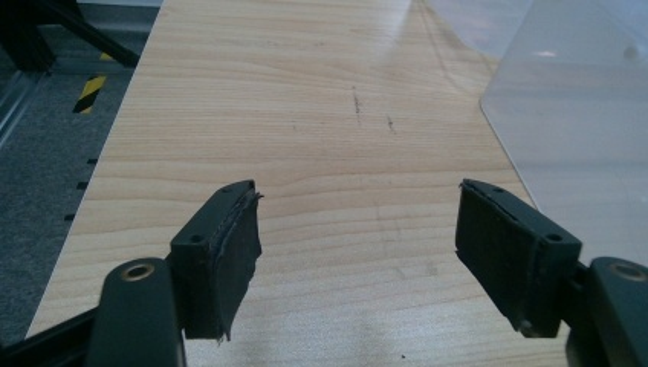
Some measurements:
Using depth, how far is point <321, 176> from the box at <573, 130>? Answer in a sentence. I get 7.6 inches.
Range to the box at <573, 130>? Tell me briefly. 9.3 inches or so.
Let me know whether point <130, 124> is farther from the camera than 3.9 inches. Yes.
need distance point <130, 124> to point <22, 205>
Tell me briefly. Around 33.7 inches.
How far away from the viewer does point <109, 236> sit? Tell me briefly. Approximately 5.9 inches.
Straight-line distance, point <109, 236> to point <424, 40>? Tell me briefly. About 10.8 inches apart.
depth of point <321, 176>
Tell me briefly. Somewhere near 7.2 inches.
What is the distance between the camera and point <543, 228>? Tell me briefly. Estimated at 2.9 inches.
